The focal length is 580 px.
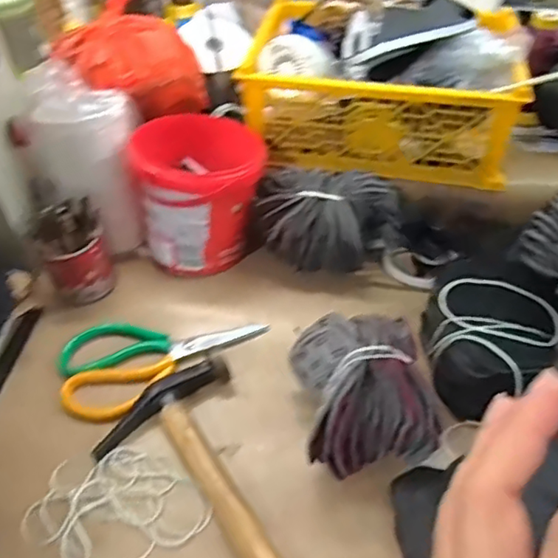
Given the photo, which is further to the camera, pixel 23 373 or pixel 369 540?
pixel 23 373

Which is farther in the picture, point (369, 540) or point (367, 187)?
point (367, 187)

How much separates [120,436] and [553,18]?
59.8 cm

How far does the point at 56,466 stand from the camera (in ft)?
1.562

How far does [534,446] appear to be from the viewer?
0.566 ft

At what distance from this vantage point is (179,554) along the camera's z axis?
430 millimetres

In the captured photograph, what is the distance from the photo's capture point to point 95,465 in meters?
0.473

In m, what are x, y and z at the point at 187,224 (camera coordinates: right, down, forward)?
(-0.089, -0.053, 0.564)

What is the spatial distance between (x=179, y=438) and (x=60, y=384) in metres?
0.134

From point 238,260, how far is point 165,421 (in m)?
0.187

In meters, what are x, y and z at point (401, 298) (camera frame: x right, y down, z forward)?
(0.124, 0.020, 0.585)

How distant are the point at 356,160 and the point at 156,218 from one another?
0.724ft

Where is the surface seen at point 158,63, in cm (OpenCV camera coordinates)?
(-12.6, -22.5, 60.1)

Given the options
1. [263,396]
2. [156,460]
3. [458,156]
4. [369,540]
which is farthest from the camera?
[458,156]

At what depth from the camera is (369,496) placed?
1.481ft

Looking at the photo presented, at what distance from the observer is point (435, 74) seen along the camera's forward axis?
1.938ft

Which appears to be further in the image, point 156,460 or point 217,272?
point 217,272

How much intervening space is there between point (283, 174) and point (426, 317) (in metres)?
0.197

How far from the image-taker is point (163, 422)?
19.31 inches

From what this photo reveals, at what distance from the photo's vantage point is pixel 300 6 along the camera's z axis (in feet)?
2.154

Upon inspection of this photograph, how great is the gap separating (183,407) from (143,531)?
0.102 meters

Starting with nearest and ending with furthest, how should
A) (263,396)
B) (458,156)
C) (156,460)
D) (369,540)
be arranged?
(369,540), (156,460), (263,396), (458,156)

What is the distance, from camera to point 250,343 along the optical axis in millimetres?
557
